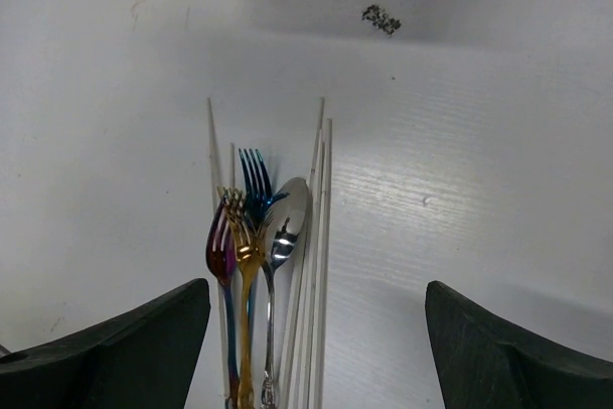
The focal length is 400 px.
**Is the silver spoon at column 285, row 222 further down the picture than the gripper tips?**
no

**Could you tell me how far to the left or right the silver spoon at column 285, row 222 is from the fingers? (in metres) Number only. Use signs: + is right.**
-0.028

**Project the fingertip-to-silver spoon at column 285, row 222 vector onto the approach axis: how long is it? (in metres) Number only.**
0.110

